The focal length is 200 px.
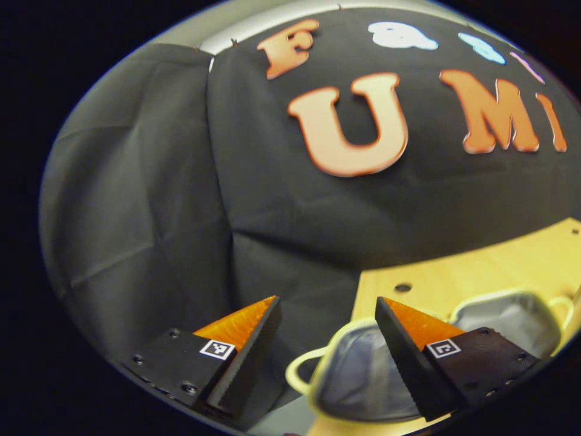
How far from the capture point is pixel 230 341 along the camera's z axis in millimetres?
81

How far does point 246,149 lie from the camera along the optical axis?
61.5cm

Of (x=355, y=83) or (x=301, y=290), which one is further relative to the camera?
(x=301, y=290)

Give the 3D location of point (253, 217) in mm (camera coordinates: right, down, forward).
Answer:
(-133, -2, 690)

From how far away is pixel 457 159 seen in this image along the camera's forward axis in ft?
1.221

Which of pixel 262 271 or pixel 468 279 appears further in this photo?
pixel 262 271

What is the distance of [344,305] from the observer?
24.81 inches

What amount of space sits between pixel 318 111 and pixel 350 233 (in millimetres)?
435

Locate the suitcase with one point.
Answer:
[368, 375]

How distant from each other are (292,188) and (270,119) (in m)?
0.263

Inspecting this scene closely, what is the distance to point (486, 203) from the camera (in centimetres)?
37.0

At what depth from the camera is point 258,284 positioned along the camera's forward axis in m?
0.652

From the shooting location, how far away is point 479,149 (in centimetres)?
32.6

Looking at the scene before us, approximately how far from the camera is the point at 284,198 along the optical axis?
627 millimetres

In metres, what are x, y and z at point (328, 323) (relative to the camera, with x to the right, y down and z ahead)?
(0.127, 0.453, 0.621)

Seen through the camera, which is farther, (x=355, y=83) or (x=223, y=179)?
(x=223, y=179)

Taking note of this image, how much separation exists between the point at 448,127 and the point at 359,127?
0.870 ft

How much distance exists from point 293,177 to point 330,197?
0.134m
